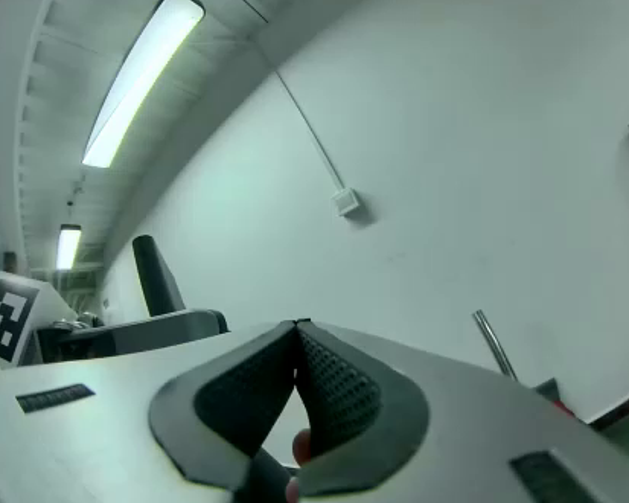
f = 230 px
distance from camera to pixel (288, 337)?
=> approximately 10.7 centimeters
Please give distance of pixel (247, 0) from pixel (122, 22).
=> approximately 74.5 centimeters
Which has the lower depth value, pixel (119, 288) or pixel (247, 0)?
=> pixel (247, 0)
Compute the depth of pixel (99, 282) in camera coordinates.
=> approximately 288.6 centimeters
